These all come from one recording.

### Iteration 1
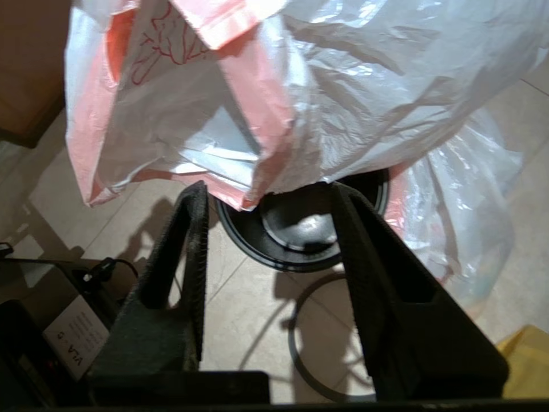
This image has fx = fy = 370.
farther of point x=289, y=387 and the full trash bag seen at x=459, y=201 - point x=289, y=387
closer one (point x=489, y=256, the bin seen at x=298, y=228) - point x=489, y=256
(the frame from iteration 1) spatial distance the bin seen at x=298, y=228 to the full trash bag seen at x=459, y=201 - 29.8 centimetres
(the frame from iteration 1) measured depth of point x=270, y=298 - 77.2 centimetres

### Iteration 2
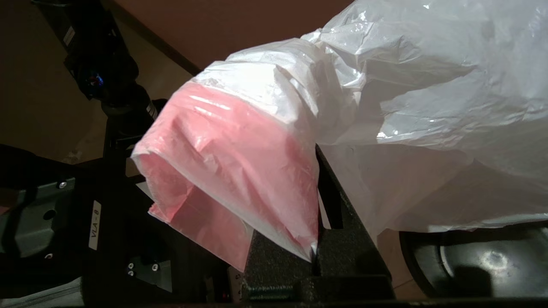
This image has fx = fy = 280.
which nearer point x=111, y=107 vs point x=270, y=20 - point x=111, y=107
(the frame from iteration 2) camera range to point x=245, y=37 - 70.2 centimetres

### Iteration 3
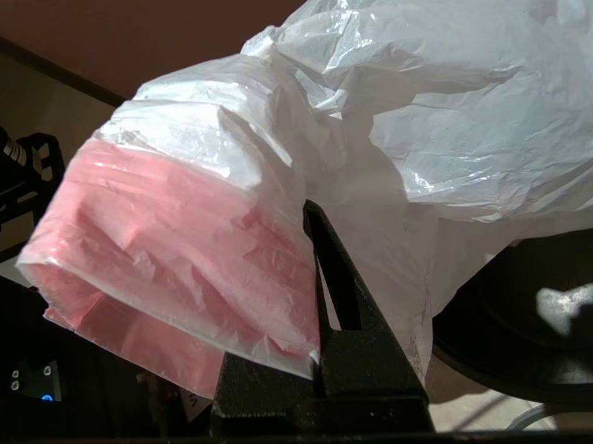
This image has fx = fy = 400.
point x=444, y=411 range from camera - 54.0 centimetres
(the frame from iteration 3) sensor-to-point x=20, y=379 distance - 40.4 centimetres
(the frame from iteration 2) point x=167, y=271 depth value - 40.9 centimetres
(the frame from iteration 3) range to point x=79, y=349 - 41.9 centimetres
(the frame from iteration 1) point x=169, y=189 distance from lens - 83.2 centimetres
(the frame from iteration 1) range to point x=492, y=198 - 52.1 centimetres
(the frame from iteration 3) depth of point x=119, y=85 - 75.8 centimetres
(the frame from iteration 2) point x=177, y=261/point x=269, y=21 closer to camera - point x=177, y=261
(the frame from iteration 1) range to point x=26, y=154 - 88.8 centimetres
